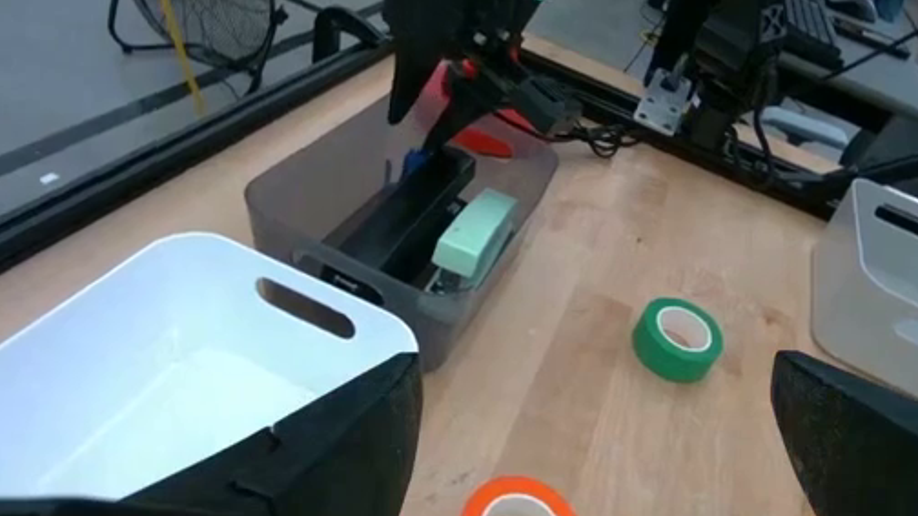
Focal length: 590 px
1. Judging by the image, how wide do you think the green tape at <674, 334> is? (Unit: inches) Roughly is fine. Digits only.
2
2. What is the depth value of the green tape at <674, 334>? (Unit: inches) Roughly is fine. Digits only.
17
